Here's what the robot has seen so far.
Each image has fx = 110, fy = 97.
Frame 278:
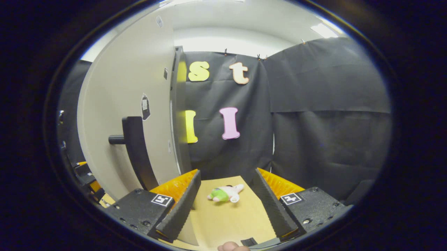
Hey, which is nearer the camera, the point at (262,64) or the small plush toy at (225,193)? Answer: The small plush toy at (225,193)
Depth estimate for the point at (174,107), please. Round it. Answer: Roughly 38 cm
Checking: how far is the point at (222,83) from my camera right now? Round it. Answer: Roughly 97 cm
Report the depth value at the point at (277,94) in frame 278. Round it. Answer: Roughly 93 cm
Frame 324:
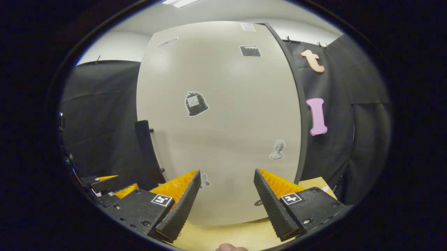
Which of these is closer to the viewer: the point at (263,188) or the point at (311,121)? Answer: The point at (263,188)
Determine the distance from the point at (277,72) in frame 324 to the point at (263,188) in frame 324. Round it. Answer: Roughly 26 cm
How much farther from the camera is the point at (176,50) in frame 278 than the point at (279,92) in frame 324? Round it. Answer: 14 cm
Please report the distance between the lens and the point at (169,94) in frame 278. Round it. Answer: Roughly 36 cm
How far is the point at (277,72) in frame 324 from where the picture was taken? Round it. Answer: Roughly 20 cm
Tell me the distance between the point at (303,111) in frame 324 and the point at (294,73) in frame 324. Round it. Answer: Roughly 11 cm
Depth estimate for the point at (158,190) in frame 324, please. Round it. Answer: Roughly 8 cm
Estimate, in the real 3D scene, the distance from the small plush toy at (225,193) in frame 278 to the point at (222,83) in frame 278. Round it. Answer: Roughly 99 cm
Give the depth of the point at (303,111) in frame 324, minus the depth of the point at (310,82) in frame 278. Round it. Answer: -40 cm
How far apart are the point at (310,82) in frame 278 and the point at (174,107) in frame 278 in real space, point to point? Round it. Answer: Roughly 96 cm
